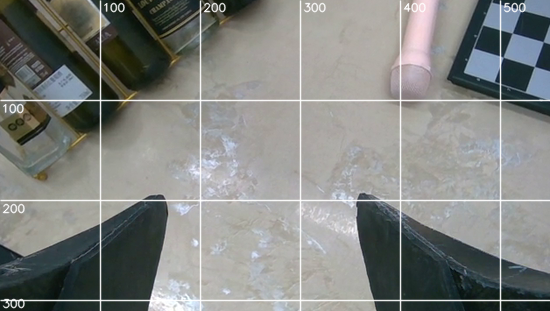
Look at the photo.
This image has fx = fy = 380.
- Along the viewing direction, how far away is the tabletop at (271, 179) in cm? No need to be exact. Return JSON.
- {"result_cm": 48}
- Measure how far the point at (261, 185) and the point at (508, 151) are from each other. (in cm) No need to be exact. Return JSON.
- {"result_cm": 30}
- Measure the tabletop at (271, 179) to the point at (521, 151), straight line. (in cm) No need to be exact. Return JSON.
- {"result_cm": 30}
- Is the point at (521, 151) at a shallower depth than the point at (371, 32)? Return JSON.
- {"result": true}
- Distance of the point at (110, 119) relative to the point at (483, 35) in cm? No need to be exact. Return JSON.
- {"result_cm": 51}
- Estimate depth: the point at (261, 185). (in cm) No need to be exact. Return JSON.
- {"result_cm": 48}
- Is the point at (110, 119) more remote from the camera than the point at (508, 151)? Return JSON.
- {"result": true}
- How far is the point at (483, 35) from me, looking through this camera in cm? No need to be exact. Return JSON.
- {"result_cm": 48}
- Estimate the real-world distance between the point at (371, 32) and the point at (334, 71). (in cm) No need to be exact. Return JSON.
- {"result_cm": 8}
